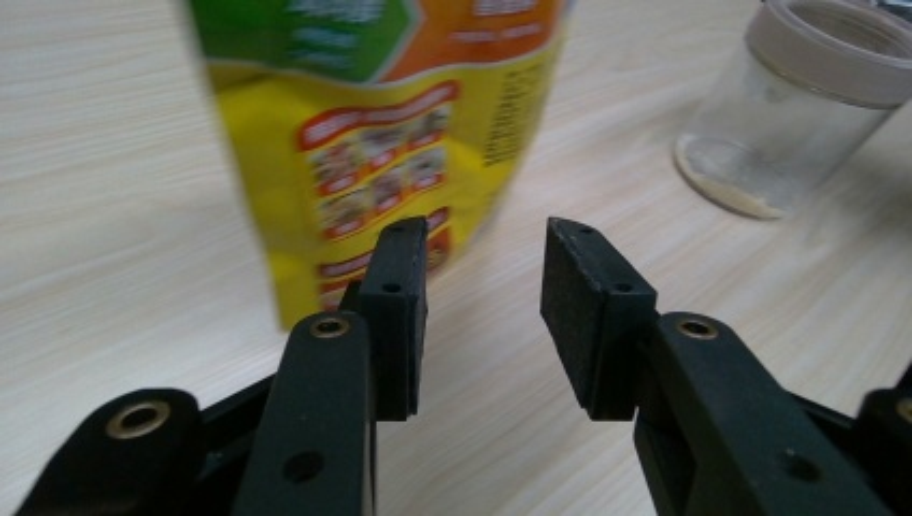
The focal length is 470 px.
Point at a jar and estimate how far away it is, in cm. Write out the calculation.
Pixel: (801, 102)
Endpoints: (732, 62), (863, 143)
Size in pixels = √((863 − 732)² + (143 − 62)²) = 154 px
Actual size ≈ 7.5 cm
Depth = focal length × actual size ÷ size in pixels = 470 × 7.5 ÷ 154 = 22.9 cm
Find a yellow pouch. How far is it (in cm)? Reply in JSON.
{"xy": [377, 140], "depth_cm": 12.7}
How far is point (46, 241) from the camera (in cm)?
18.4
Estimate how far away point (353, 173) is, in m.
0.124
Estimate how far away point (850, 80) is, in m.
0.203
